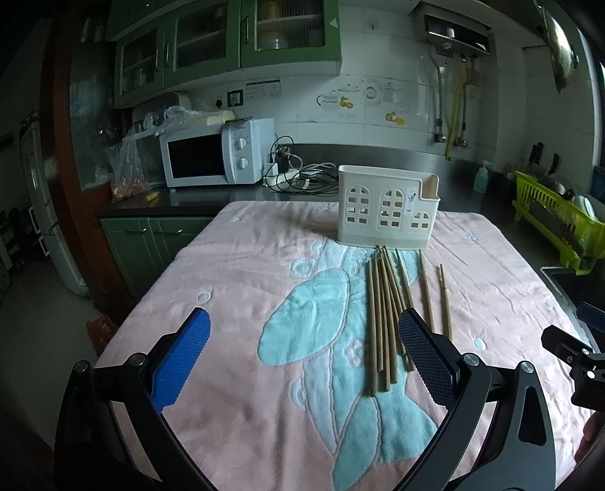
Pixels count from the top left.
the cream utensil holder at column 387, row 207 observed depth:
40 cm
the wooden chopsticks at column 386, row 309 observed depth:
30 cm
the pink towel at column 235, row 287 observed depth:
35 cm
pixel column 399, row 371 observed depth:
22 cm
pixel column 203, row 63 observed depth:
64 cm
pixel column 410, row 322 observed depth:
10 cm
